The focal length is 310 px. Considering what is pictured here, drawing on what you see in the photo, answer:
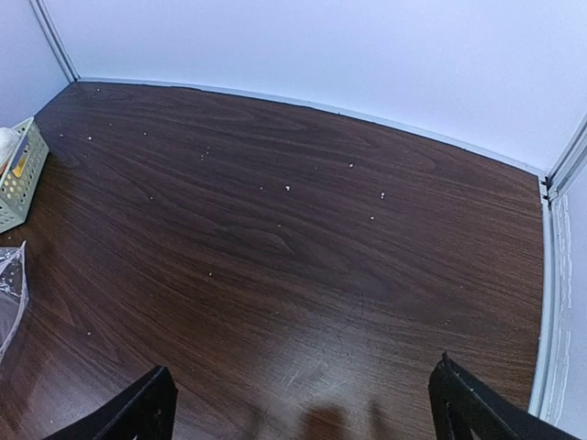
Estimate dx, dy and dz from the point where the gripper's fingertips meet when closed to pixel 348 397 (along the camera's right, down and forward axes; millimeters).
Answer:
(42, 100, 144)

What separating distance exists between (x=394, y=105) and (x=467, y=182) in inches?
6.33

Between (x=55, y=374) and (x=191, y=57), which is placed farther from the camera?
(x=191, y=57)

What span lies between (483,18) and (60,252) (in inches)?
24.45

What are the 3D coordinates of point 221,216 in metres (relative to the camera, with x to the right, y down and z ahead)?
(-0.089, -0.002, 0.355)

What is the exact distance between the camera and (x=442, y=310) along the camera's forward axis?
272 mm

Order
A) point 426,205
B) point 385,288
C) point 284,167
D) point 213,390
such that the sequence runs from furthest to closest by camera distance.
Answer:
point 284,167
point 426,205
point 385,288
point 213,390

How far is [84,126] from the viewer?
51.3cm

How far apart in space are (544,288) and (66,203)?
65.7cm

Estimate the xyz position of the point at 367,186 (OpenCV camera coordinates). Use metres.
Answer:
(0.083, -0.038, 0.365)

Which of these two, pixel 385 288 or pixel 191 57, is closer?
pixel 385 288

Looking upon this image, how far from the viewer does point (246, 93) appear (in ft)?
1.67

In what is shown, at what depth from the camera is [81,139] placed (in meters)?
0.48

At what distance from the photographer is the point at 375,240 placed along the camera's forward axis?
1.058 ft

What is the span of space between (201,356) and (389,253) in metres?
0.21

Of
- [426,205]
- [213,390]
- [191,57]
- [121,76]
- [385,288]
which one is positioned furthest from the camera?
[121,76]

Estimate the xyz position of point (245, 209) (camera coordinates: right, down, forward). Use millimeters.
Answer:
(-61, -10, 358)

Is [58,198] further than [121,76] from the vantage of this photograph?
No

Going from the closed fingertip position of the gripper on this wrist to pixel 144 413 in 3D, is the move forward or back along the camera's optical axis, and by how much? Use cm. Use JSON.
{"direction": "back", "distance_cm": 2.0}

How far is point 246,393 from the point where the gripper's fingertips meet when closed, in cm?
18.8

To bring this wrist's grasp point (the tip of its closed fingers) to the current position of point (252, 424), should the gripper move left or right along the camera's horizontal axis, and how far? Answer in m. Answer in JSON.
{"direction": "left", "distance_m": 0.041}

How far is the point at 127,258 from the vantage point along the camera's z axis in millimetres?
329

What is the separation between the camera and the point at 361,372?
247mm

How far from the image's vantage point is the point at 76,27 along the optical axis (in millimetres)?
545

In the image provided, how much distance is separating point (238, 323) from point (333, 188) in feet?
0.61

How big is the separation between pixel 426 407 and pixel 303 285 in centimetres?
16.7

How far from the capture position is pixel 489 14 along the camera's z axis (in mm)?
264
